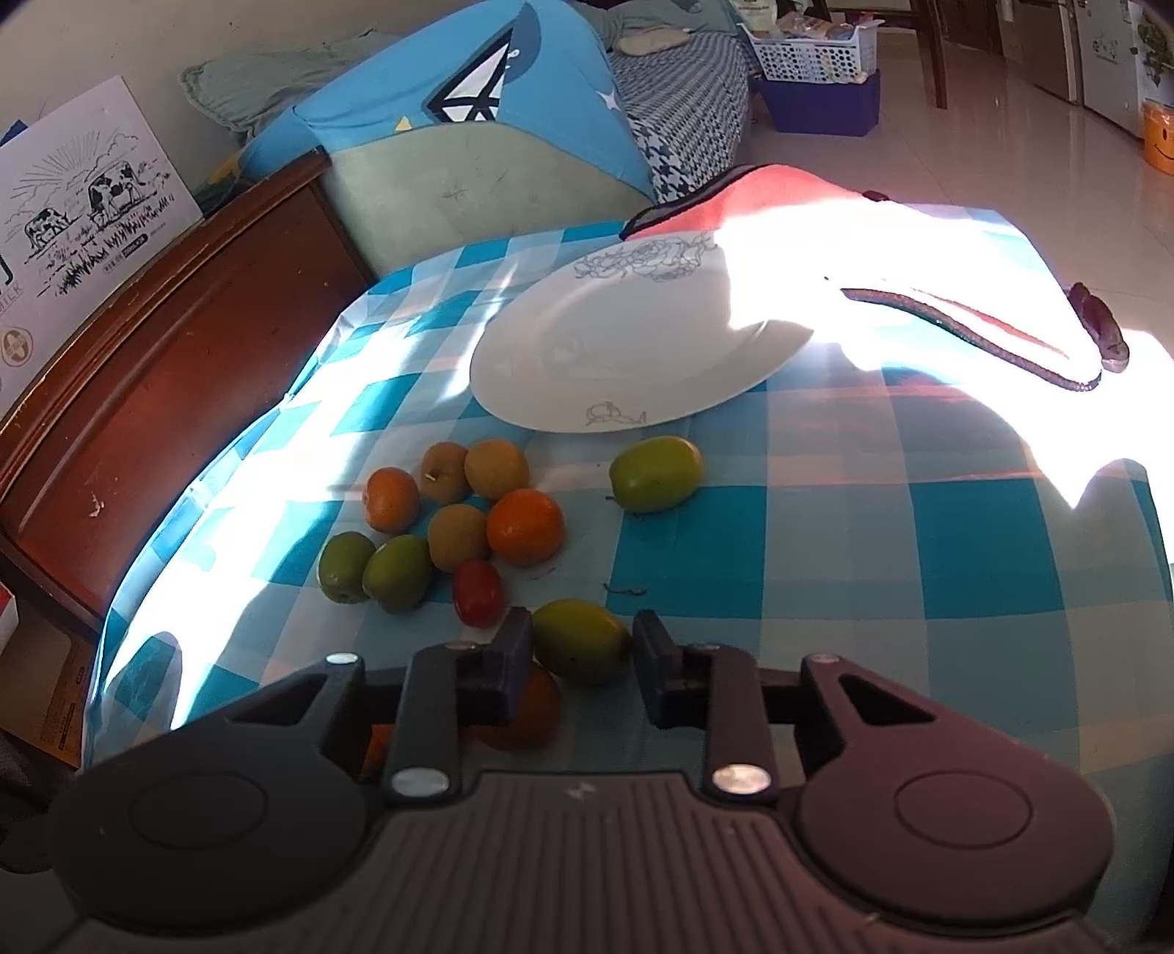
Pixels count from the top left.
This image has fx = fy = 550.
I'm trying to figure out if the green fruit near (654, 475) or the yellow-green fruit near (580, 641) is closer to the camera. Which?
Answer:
The yellow-green fruit.
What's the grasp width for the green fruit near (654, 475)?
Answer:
3.5 cm.
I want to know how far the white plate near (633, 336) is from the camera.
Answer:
29.8 cm.
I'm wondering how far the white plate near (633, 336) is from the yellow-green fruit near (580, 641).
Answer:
19.1 cm.
